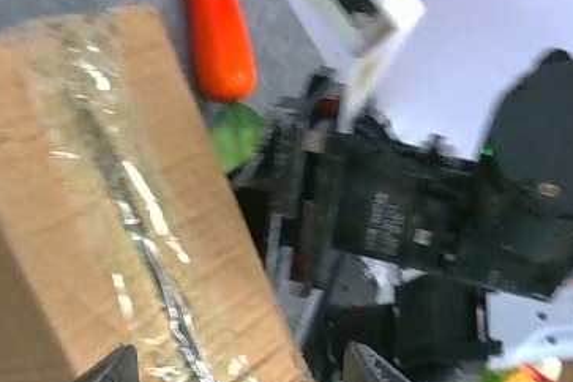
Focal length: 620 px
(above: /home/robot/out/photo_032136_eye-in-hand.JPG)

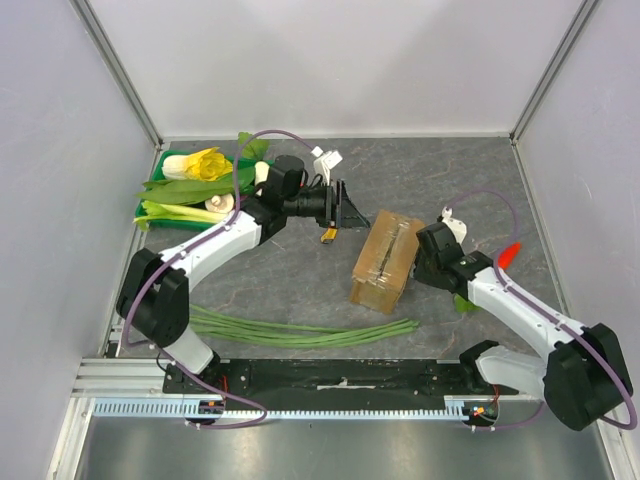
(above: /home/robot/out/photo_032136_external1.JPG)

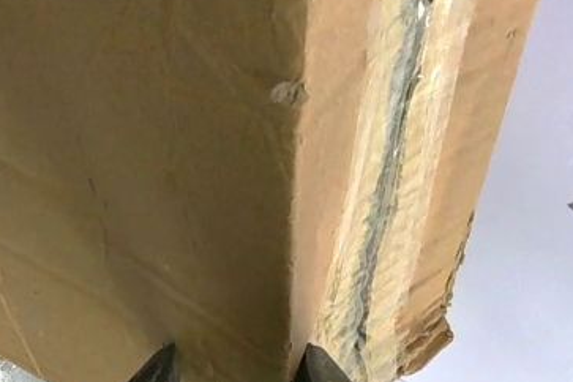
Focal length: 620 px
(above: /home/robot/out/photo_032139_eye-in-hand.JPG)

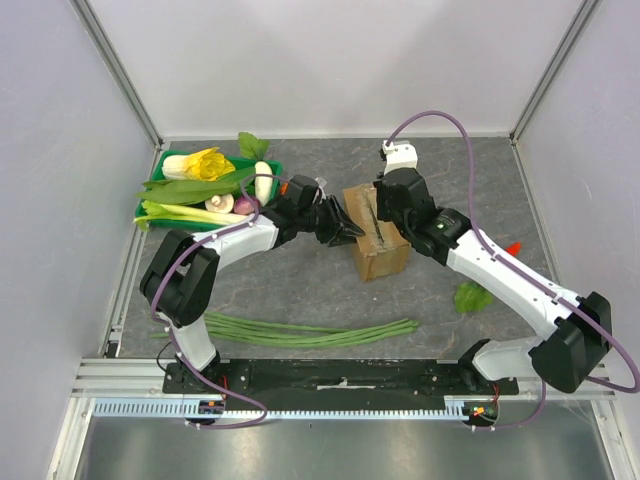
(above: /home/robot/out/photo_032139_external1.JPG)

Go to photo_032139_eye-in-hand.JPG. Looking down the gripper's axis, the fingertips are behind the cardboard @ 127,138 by 10 mm.
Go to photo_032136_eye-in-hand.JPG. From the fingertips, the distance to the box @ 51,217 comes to 101 mm.
